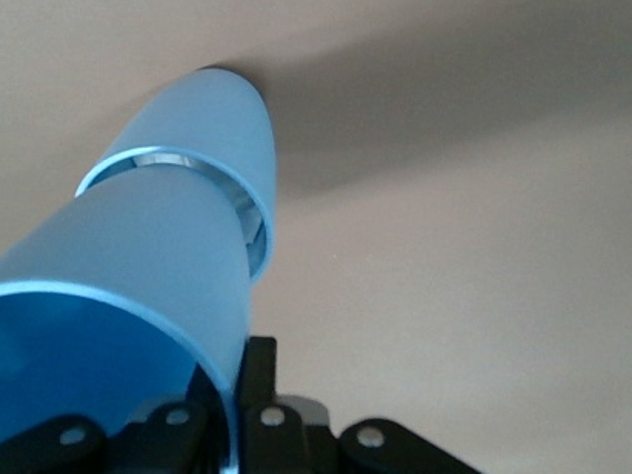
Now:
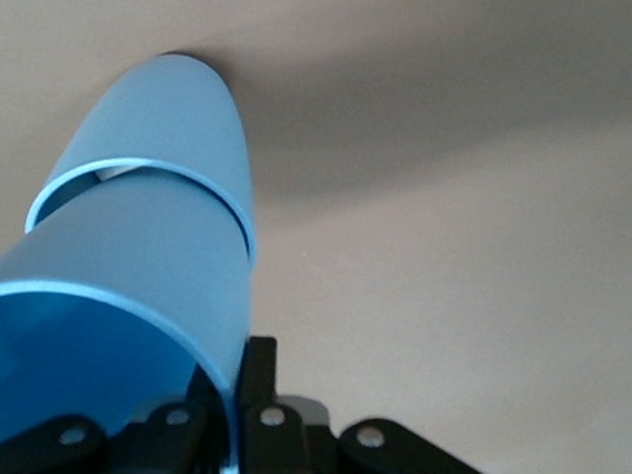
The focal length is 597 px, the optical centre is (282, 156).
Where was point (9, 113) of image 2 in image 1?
[58, 120]
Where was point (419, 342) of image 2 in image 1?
[442, 338]
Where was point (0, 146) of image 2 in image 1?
[49, 151]
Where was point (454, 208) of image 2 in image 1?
[475, 208]
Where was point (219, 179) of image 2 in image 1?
[255, 179]
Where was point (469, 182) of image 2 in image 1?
[490, 183]
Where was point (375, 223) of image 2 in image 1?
[400, 223]
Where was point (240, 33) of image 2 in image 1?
[271, 44]
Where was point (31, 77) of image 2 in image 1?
[78, 87]
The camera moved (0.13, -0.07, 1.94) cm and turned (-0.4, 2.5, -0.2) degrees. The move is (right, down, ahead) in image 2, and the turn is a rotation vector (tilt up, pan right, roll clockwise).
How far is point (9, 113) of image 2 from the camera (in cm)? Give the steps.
Same point in image 1: (58, 120)
Lens distortion: small
Without the rotation = (58, 120) rotated by (0.4, -2.5, 0.2) degrees = (28, 114)
Shift in x = 28 - 9 = 19 px
Pixels from centre = 28 - 282 = -254 px
Depth = (focal length * move right - pixels from centre * move ahead) / shift = (597 * 0.13 - (-254) * 1.94) / 19 = (77.61 - (-492.76)) / 19 = 570.37 / 19 = 30.0 cm
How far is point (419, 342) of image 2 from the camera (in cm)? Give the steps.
Same point in image 1: (442, 338)
Lens distortion: small
Without the rotation = (442, 338) rotated by (0.4, -2.5, 0.2) degrees = (413, 332)
Shift in y = 332 - 342 = -10 px
Pixels from centre = 332 - 156 = 176 px
Depth = (focal length * move down - pixels from centre * move ahead) / shift = (597 * (-0.07) - 176 * 1.94) / (-10) = (-41.79 - 341.44) / (-10) = -383.23 / (-10) = 38.3 cm
